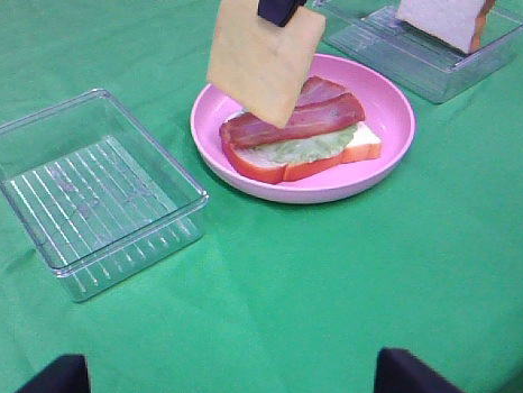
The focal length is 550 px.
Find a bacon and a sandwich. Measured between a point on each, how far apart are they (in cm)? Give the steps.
Bacon: at (337, 112), depth ~ 52.2 cm
Sandwich: at (324, 135), depth ~ 51.1 cm
Offset across the image ~ 2.7 cm
Depth offset = 52.2 - 51.1 = 1.1 cm
Total distance = sqrt(offset across the image**2 + depth offset**2) = sqrt(2.7**2 + 1.1**2) = 2.9 cm
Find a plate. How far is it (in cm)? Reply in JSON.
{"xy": [390, 112], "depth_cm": 54.6}
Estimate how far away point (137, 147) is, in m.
0.521
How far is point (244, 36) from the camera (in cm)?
42.8
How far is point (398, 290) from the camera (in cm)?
43.2
